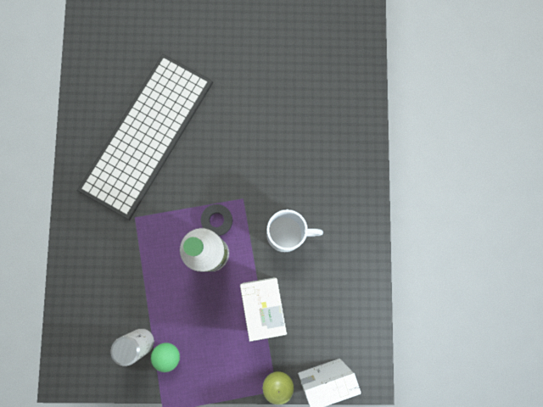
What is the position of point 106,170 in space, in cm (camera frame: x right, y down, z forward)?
(-35.6, -7.0, 108.8)

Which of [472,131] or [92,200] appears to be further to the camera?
[472,131]

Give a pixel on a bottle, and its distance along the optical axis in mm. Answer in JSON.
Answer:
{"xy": [204, 250], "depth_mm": 826}

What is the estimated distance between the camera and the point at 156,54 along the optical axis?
1.144 metres

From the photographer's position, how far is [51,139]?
187.9 centimetres

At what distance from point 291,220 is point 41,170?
3.889 ft

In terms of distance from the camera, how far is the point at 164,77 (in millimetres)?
1119

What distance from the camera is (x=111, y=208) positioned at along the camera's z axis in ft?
3.543

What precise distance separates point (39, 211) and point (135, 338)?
110.5 centimetres

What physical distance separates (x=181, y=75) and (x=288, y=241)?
1.437 feet

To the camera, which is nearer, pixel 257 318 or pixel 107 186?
pixel 257 318

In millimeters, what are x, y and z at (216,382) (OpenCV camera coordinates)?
(-114, 373, 1048)

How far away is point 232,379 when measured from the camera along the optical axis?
105.0 centimetres

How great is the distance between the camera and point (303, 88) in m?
1.141

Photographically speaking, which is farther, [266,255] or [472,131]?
[472,131]

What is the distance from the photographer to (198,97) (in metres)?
1.118

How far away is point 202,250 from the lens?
2.610ft

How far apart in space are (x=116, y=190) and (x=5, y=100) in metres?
1.111
